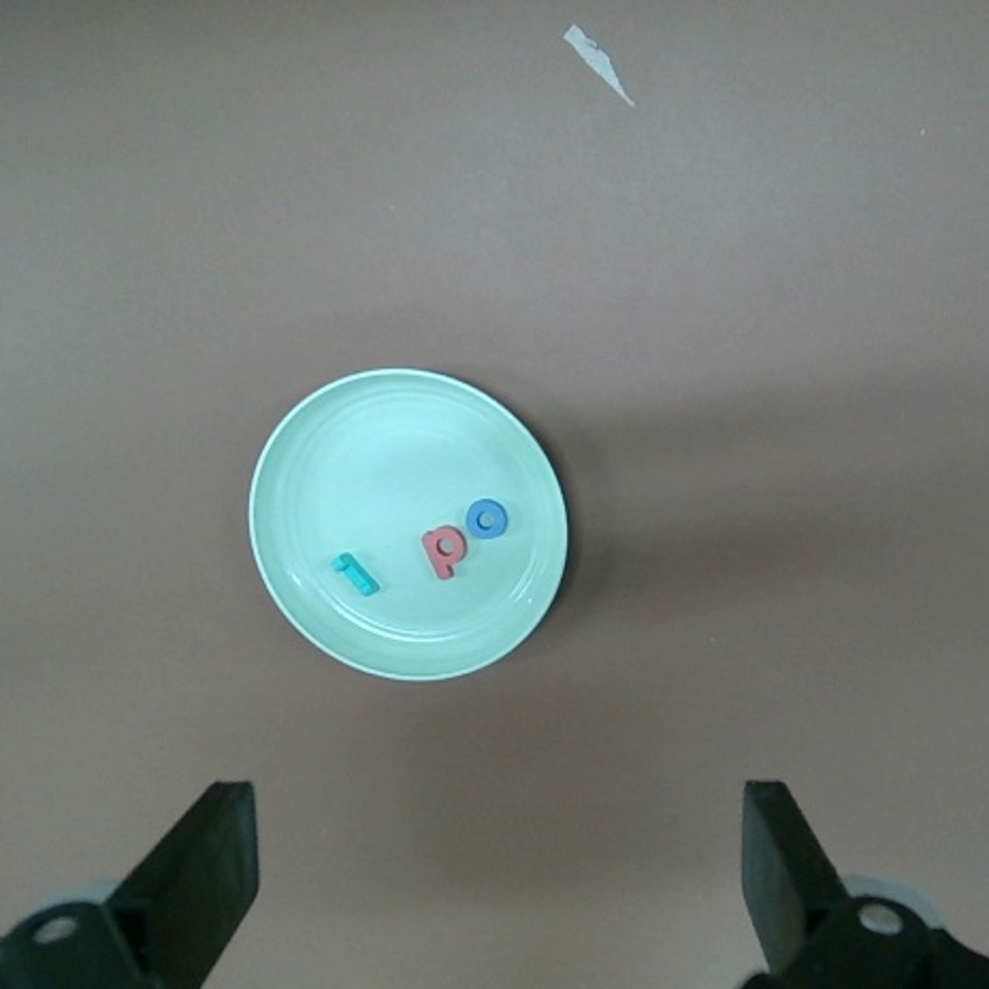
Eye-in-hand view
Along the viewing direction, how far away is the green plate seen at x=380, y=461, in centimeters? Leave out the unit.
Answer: 51.8
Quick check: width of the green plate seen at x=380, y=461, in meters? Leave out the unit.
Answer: 0.198
